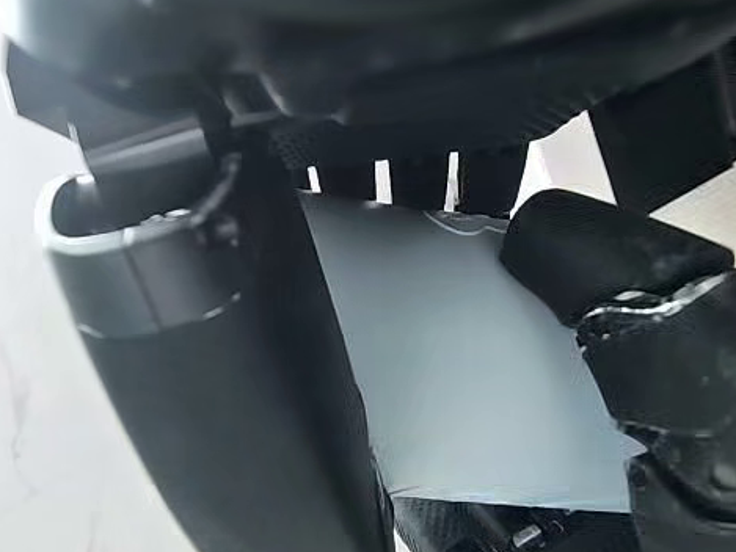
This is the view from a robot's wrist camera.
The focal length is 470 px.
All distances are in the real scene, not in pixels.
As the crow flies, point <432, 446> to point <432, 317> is 2.7 centimetres.
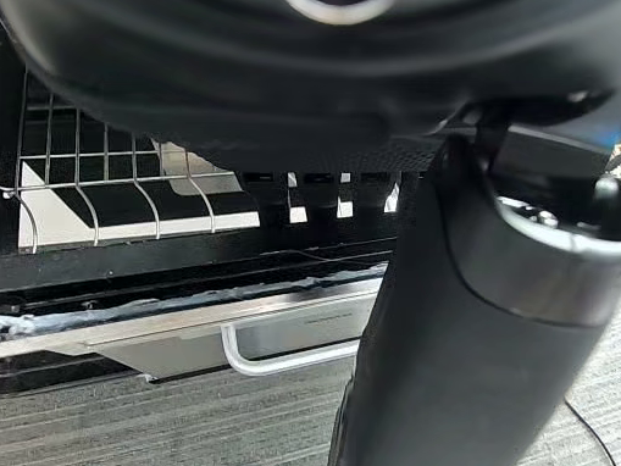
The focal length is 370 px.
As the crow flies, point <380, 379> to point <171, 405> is 69.2 centimetres.
